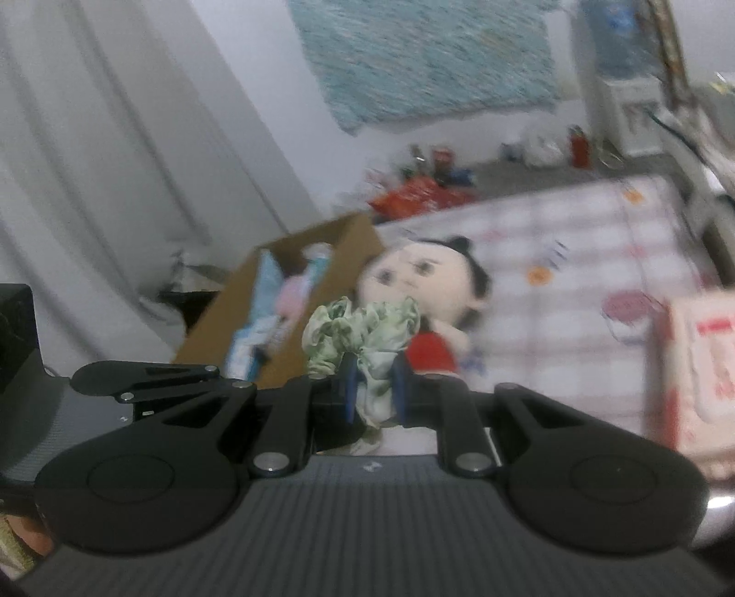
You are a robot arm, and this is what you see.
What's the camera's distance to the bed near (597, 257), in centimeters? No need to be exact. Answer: 38 cm
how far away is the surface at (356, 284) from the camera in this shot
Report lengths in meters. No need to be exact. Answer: 0.46 m
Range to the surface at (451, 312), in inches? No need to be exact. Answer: 14 in
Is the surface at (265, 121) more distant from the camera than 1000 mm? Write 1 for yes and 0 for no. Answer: 1
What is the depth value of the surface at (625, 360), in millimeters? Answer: 265 mm
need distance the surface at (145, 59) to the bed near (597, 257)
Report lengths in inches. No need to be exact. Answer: 76 in
